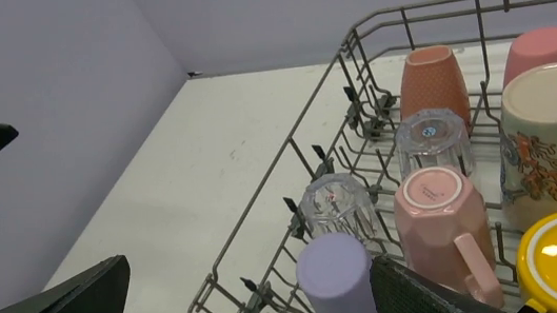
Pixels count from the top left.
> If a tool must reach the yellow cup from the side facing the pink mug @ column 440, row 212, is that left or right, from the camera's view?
Left.
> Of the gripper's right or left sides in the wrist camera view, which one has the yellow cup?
Right.
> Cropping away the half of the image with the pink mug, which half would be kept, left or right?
Left.
